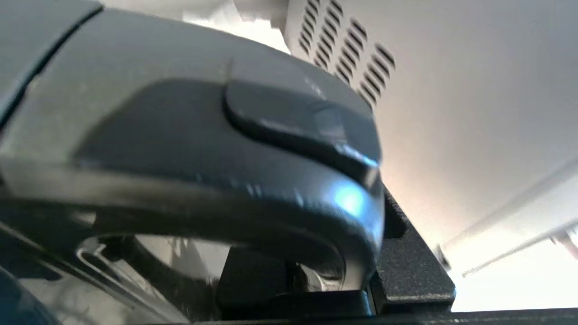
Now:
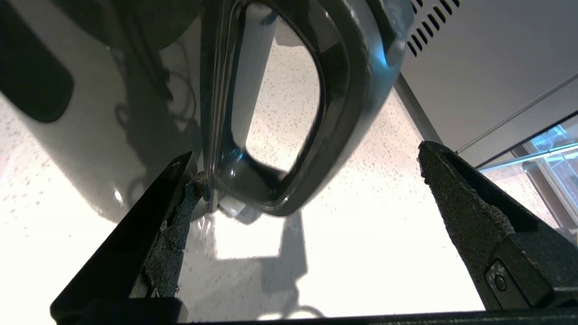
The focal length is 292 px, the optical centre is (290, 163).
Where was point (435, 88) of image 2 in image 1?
[393, 160]
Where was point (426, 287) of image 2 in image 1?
out of view
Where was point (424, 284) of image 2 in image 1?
out of view
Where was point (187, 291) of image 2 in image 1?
out of view
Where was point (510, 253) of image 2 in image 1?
on the gripper
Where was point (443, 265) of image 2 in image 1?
out of view
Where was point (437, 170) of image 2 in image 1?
on the gripper
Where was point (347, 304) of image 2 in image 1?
out of view
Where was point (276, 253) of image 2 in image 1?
out of view
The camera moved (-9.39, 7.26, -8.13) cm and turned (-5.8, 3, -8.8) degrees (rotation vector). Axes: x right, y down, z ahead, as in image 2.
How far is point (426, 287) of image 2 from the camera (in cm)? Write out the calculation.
Same point in image 1: out of view, so can't triangulate
Depth by eye: about 25.7 cm
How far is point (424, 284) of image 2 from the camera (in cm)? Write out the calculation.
Same point in image 1: out of view, so can't triangulate
Depth by eye: about 25.8 cm
